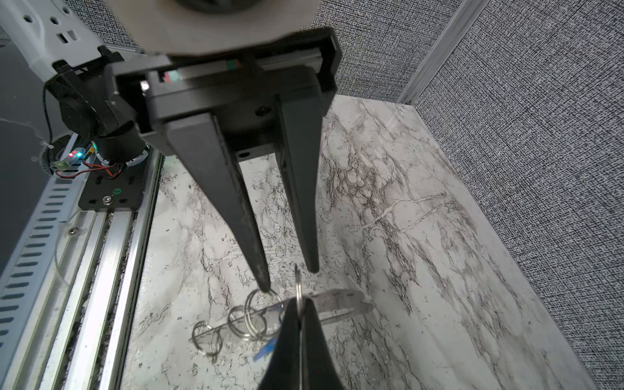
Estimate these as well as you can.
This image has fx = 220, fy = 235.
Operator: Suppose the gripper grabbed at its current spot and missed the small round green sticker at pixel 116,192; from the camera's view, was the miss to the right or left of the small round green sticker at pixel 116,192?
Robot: right
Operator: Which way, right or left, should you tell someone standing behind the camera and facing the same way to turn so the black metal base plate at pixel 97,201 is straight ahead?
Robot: left
